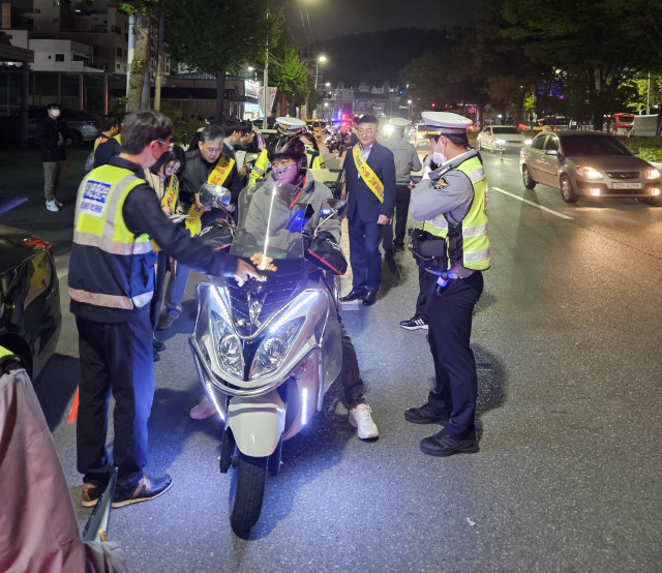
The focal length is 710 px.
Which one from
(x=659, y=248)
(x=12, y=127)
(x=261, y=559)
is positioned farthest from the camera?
(x=12, y=127)

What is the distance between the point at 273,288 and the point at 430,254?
3.61ft

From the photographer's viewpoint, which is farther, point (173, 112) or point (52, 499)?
point (173, 112)

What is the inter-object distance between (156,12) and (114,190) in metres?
20.0

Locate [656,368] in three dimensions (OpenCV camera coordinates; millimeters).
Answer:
(2638, 667, 5773)

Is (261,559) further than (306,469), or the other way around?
(306,469)

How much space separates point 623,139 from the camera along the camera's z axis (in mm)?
36281

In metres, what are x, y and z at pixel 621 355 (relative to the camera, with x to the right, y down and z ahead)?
(2.49, 0.59, 6.11)

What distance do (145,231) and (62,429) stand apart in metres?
1.96

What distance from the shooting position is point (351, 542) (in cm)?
332

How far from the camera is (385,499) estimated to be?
373 cm

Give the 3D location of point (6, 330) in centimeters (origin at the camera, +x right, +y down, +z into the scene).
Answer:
(-182, 25, 399)

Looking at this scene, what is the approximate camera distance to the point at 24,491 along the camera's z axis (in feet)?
4.27

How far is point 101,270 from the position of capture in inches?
130

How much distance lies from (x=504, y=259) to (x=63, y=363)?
670cm

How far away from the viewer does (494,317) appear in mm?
7398

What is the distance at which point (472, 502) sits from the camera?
3.70m

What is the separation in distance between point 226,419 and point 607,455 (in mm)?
2303

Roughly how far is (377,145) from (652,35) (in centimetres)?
2820

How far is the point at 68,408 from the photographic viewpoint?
489 centimetres

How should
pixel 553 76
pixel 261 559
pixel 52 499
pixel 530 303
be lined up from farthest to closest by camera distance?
pixel 553 76
pixel 530 303
pixel 261 559
pixel 52 499

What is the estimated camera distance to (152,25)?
67.7 feet

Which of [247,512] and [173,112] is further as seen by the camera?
[173,112]
